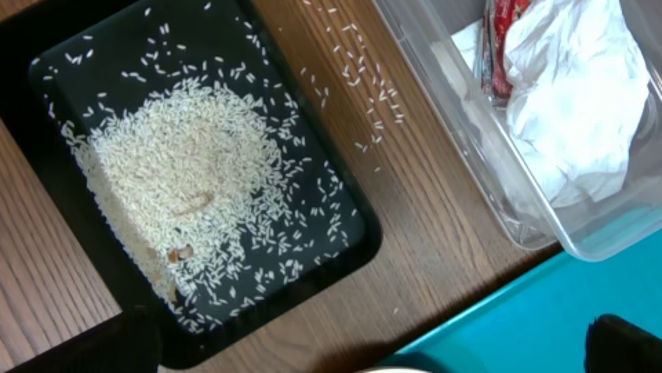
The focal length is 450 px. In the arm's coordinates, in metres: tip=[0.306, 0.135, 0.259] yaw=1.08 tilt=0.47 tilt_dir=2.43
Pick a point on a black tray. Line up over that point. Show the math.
Black tray: at (40, 33)
Spot straight below the gripper: (337, 218)
Error right in the picture ≈ -0.220 m
Error up in the picture ≈ 0.135 m
Picture right, in the arm's axes = (cos(yaw), sin(yaw)) = (cos(1.08), sin(1.08)) = (0.471, 0.882)
Picture up, in the arm's axes = (-sin(yaw), cos(yaw)) = (-0.882, 0.471)
Move = error right · picture right + error up · picture up = -0.220 · (0.471, 0.882) + 0.135 · (-0.882, 0.471) = (-0.223, -0.130) m
Target = tip + move = (0.306, 0.135) + (-0.223, -0.130) = (0.083, 0.005) m
Distance to move = √((-0.223)² + (-0.130)²) = 0.258 m
Lined up to begin with (within 0.02 m)? 0.258 ≥ 0.02, so no
